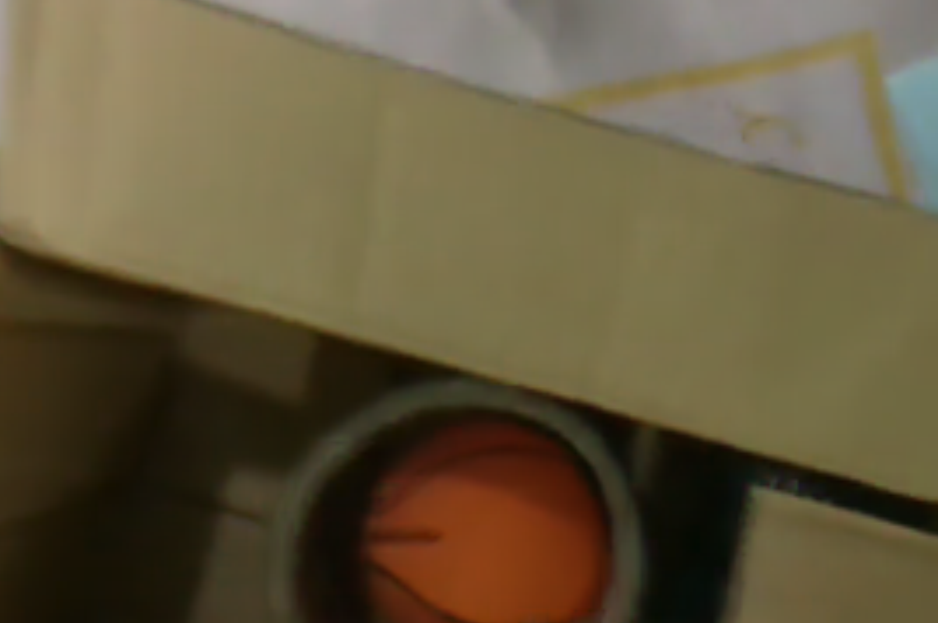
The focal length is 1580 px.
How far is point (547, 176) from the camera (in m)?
0.261
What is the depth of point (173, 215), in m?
0.277
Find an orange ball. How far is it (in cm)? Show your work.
Location: (484, 526)
Opposite edges: (365, 549), (603, 508)
Size in the image = sqrt((603 - 365)**2 + (549 - 508)**2) = 242 px
Physical size ~ 5.6 cm
Depth = focal length * physical size / size in the image = 1580 * 5.6 / 242 = 36.6 cm
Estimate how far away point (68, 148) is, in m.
0.277
